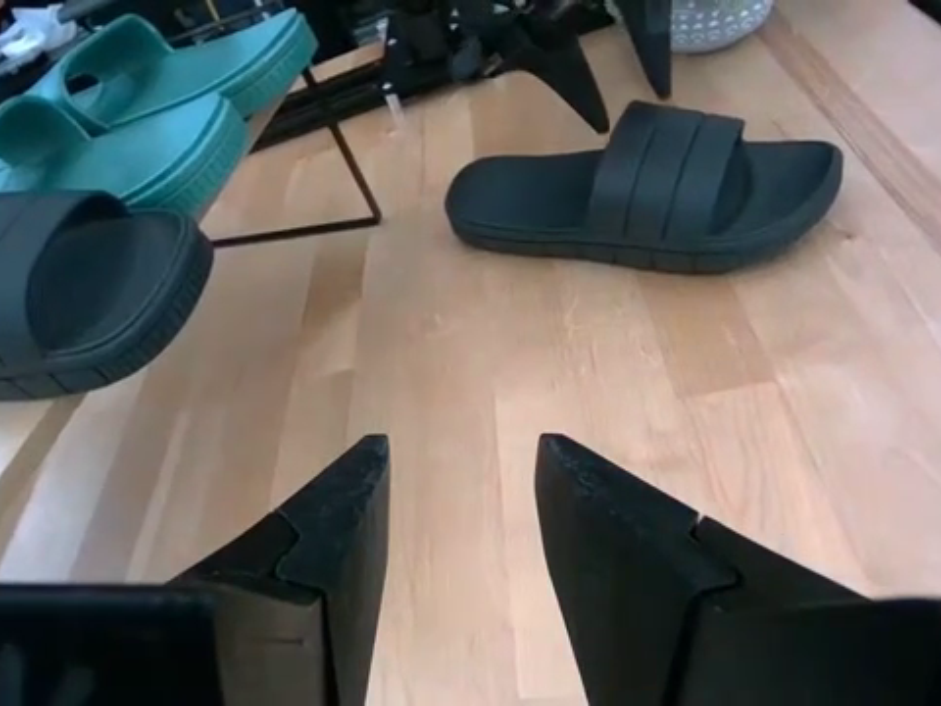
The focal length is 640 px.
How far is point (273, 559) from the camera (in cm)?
6.4
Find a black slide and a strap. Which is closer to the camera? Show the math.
Black slide: at (30, 301), depth ≈ 22.8 cm
Strap: at (671, 146), depth ≈ 35.9 cm
Comparison: 22.8 < 35.9
Answer: black slide
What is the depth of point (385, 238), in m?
0.51
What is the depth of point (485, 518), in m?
0.32
